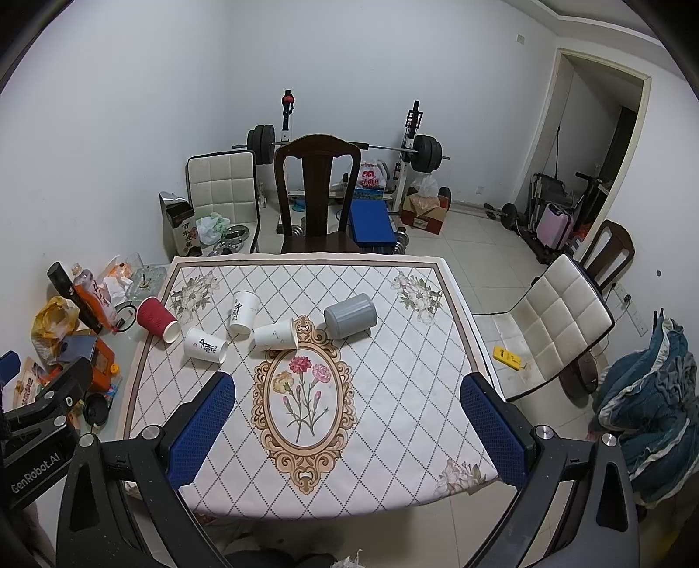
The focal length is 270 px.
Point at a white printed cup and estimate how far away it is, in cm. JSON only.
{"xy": [278, 336], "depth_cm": 56.0}
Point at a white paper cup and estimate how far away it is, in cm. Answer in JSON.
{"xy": [246, 302], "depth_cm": 60.7}
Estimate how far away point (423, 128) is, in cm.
207.4
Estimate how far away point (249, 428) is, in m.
0.471
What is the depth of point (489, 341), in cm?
105.2
